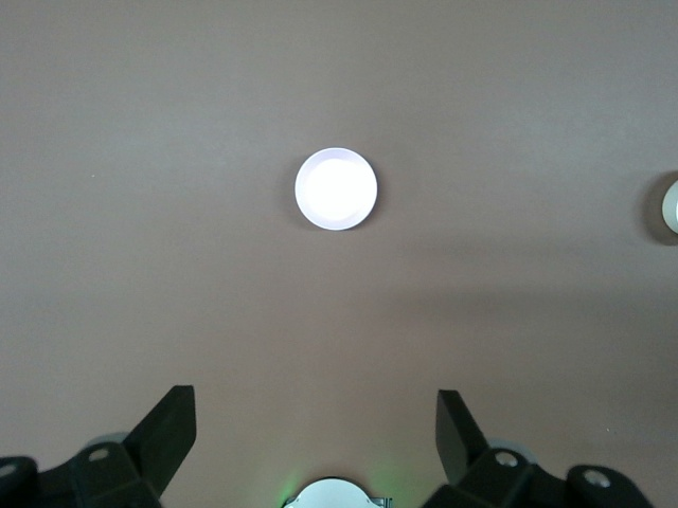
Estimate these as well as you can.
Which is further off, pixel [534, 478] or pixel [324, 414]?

Pixel [324, 414] sits farther back.

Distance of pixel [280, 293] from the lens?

It's 0.676m away.

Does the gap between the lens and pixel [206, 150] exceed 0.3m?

Yes

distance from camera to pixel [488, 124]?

Roughly 0.627m from the viewpoint.

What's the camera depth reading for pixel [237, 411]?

Somewhere near 0.713m.

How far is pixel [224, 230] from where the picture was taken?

Roughly 0.659m from the viewpoint.

